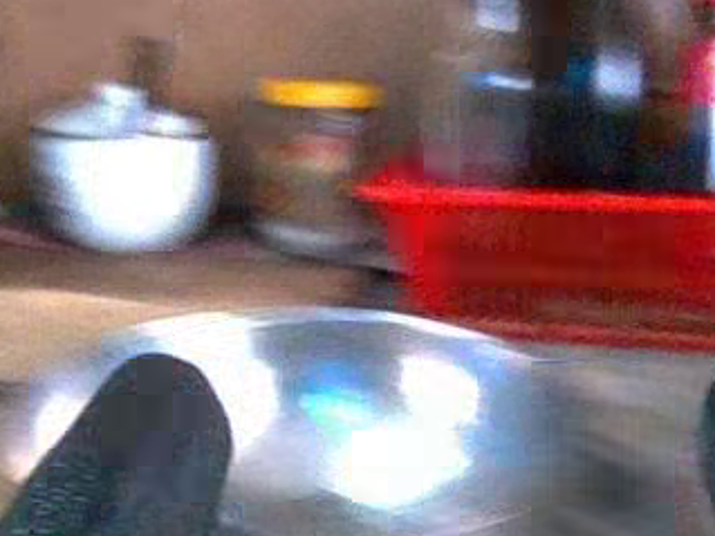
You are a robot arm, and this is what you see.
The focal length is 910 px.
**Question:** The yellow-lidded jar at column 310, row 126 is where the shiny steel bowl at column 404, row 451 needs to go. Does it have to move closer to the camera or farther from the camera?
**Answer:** farther

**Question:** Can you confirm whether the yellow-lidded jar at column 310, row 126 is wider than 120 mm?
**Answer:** no

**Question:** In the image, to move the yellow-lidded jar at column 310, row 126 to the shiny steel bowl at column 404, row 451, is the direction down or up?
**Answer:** down

